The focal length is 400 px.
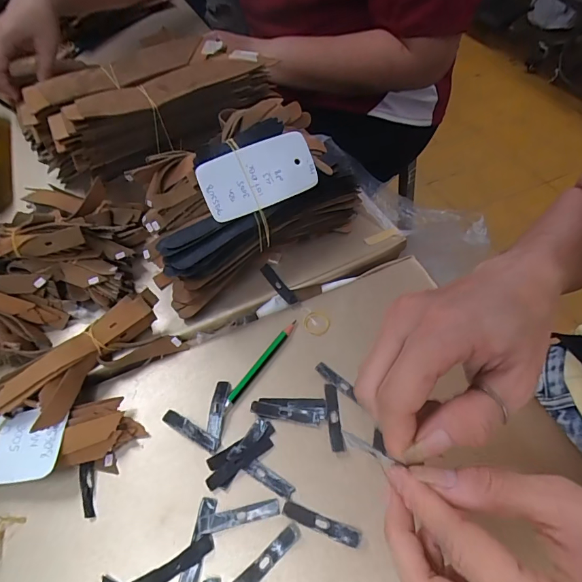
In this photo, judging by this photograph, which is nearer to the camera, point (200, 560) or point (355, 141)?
point (200, 560)

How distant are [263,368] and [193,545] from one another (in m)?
0.131

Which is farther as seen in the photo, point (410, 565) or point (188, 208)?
point (188, 208)

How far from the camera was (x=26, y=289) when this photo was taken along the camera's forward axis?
34.7 cm

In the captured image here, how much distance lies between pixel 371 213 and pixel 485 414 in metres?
0.292

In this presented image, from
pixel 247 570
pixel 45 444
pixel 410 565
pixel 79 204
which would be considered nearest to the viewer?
pixel 410 565

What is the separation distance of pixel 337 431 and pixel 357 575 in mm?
89

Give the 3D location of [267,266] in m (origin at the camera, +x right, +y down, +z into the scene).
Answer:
(-0.023, -0.024, 0.391)

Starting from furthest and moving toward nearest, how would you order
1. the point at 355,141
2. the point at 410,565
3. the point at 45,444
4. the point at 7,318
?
1. the point at 355,141
2. the point at 7,318
3. the point at 45,444
4. the point at 410,565

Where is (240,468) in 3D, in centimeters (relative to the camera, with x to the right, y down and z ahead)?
(-3.6, 12.7, 28.7)

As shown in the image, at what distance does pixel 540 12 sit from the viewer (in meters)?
2.184

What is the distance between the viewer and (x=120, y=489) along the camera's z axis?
285mm

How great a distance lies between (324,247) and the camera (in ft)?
1.353

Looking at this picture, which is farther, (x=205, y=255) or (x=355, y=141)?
(x=355, y=141)

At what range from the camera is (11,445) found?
0.916 feet

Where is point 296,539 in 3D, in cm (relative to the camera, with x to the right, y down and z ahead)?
(0.3, 16.2, 26.2)

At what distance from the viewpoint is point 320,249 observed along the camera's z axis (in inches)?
16.15

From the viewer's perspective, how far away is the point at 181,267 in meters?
0.331

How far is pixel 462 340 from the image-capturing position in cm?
17.2

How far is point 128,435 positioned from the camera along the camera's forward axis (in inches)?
11.79

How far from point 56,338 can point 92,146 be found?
0.635 feet

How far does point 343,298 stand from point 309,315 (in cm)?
3.9

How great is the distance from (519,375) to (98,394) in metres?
0.302
